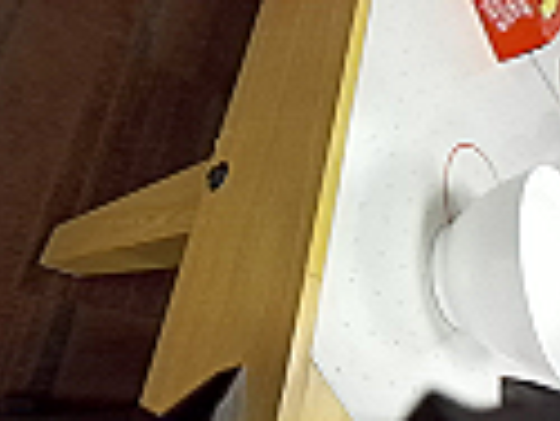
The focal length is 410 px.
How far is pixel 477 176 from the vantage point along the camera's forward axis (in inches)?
14.91

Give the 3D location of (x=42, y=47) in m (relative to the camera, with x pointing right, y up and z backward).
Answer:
(-0.521, 0.360, -0.920)

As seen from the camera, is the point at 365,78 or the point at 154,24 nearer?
the point at 365,78

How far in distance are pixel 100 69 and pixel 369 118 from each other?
2.951ft

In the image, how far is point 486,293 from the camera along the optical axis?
248 mm

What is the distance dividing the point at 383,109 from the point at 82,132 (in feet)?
2.721

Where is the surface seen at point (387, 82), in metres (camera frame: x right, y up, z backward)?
(0.083, 0.098, -0.308)

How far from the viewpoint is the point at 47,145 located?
0.889 meters

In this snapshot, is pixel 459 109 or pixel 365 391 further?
pixel 459 109

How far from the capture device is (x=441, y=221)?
1.055ft

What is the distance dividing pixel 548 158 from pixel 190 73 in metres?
0.914

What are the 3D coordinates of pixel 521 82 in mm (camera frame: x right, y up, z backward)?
(313, 165, -510)

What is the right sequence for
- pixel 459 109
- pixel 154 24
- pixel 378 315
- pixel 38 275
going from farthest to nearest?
1. pixel 154 24
2. pixel 38 275
3. pixel 459 109
4. pixel 378 315

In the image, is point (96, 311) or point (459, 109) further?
point (96, 311)

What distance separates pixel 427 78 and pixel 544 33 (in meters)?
0.194

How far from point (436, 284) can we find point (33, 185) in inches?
33.36

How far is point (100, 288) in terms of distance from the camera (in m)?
0.904

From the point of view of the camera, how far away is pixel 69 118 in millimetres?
927

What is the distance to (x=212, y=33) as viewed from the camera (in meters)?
1.209

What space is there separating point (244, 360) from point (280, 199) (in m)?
0.092

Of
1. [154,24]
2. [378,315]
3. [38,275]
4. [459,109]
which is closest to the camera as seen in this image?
[378,315]

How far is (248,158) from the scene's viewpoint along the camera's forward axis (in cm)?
29.5

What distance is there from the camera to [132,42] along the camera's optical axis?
1049 millimetres
